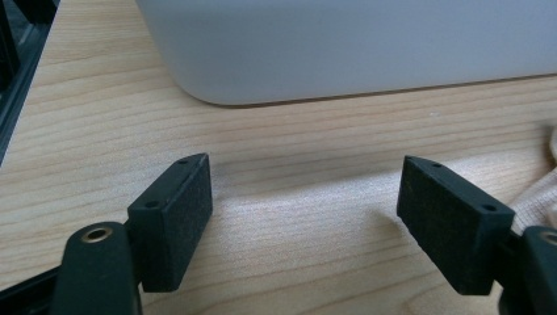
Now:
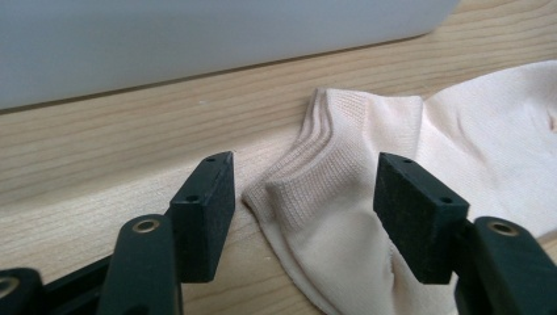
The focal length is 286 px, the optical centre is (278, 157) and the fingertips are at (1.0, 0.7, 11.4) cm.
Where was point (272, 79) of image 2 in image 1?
[498, 98]
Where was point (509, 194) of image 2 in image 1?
out of view
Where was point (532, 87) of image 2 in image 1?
out of view
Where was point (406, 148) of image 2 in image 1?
out of view
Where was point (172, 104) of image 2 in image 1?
[406, 113]
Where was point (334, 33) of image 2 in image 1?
out of view
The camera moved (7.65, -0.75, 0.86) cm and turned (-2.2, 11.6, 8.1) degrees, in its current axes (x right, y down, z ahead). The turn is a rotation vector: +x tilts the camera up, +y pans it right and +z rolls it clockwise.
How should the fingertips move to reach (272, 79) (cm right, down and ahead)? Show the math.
In image 1: (498, 98)
Lens distortion: small
With the camera's turn undone = (498, 98) rotated by (2.2, -11.6, -8.1) degrees = (409, 71)
Shift in x = 409 - 272 = 137 px
Pixels from centre = 409 - 278 = 131 px
Depth = (focal length * move right - pixels from centre * move ahead) / shift = (286 * 7.65 - 131 * 0.86) / 137 = (2187.9 - 112.66) / 137 = 2075.24 / 137 = 15.1 cm
Right of the camera = (x - centre x) * depth / focal length = (272 - 278) * 15.1 / 286 = -0.3 cm
Down from the camera = (y - centre y) * depth / focal length = (79 - 157) * 15.1 / 286 = -4.1 cm
From the fingertips = (right, down, depth) - fingertips = (-0.3, -4.1, 15.1) - (1.0, 0.7, 11.4) = (-1.3, -4.8, 3.7) cm
Between the fingers? no
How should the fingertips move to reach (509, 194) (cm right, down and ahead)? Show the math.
In image 1: out of view, so can't triangulate
Estimated depth: about 13.7 cm
Right of the camera = (x - centre x) * depth / focal length = (509 - 278) * 13.7 / 286 = 11.1 cm
Down from the camera = (y - centre y) * depth / focal length = (194 - 157) * 13.7 / 286 = 1.8 cm
From the fingertips = (right, down, depth) - fingertips = (11.1, 1.8, 13.7) - (1.0, 0.7, 11.4) = (10.1, 1.1, 2.3) cm
Between the fingers? no
